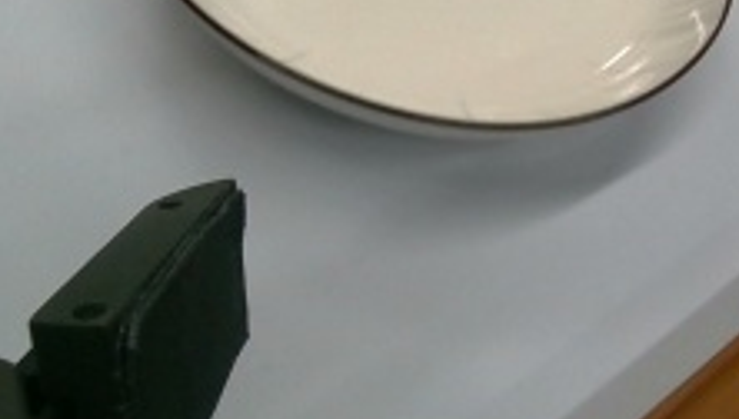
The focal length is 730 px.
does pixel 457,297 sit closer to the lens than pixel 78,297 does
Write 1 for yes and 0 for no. 0
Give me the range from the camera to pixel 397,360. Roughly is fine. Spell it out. Seventeen centimetres.
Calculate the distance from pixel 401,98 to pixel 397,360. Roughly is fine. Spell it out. Eight centimetres.
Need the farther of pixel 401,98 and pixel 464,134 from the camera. Pixel 401,98.
